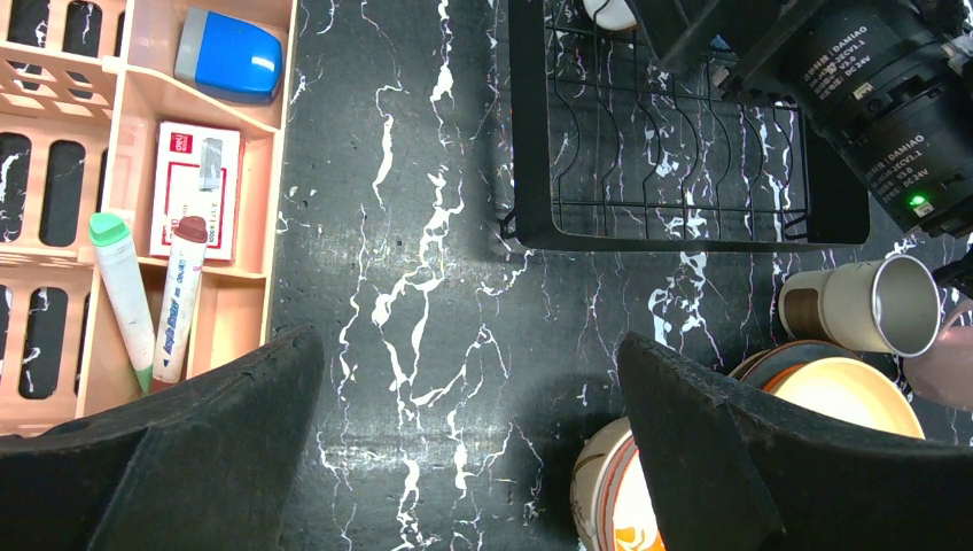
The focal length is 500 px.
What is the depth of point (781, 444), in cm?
7.1
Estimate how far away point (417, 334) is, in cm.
32.7
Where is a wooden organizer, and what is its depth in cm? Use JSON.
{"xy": [123, 137], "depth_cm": 20.8}
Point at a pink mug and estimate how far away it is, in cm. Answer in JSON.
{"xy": [941, 370], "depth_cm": 44.9}
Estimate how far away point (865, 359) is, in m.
0.468
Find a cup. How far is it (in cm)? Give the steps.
Position in the image: (863, 304)
Edges: (858, 263), (858, 350)
Size in the image = 350 - 263 = 87 px
True size ≈ 6.7 cm
Depth = focal length · true size / size in the image = 500 · 6.7 / 87 = 38.5 cm
